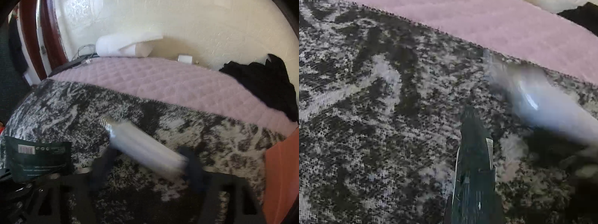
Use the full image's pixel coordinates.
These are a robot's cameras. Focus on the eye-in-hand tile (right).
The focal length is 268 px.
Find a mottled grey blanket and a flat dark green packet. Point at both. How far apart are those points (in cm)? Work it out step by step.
Mottled grey blanket: at (299, 136), depth ≈ 10.2 cm
Flat dark green packet: at (472, 198), depth ≈ 8.8 cm
Difference in the image plane ≈ 8.0 cm
Depth difference = 10.2 − 8.8 = 1.4 cm
Total distance = √(difference in the image plane² + depth difference²) = √(8.0² + 1.4²) = 8.1 cm
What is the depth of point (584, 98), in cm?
22.9
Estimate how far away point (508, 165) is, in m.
0.143
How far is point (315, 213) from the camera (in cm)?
8.7
